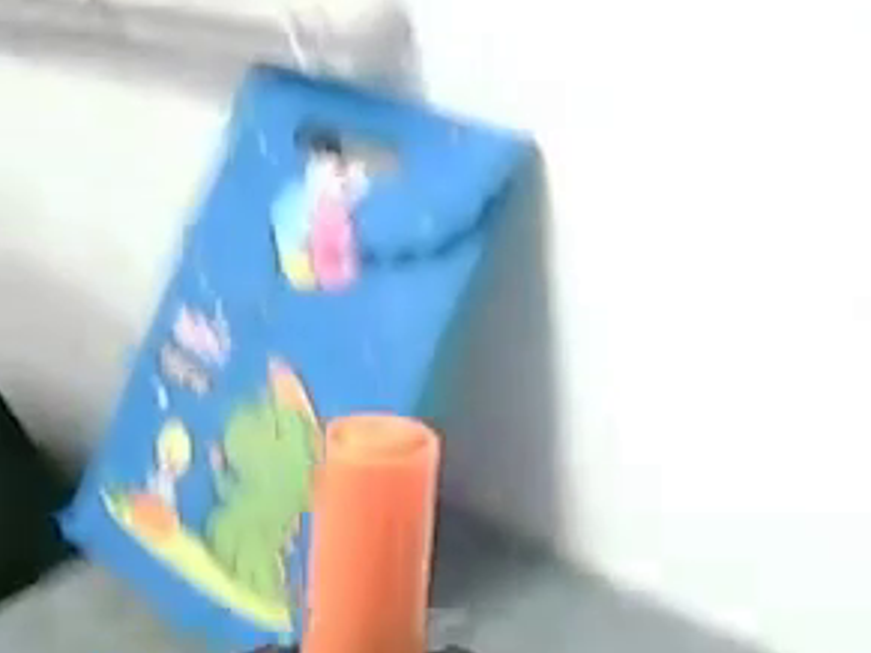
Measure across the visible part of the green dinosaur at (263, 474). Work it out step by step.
Real size ≈ 9.0 cm
Edges: (243, 589), (277, 401)
Apparent size = √((277 - 243)² + (589 - 401)²) = 191 px
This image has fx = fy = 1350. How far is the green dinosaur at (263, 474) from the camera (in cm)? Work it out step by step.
Distance = focal length × real size / apparent size = 1350 × 9.0 / 191 = 63.6 cm
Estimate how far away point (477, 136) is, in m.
0.61
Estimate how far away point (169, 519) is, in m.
0.67
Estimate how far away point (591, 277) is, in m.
0.60
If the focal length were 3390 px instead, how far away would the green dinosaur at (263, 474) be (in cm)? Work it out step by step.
Distance = focal length × real size / apparent size = 3390 × 9.0 / 191 = 159.7 cm
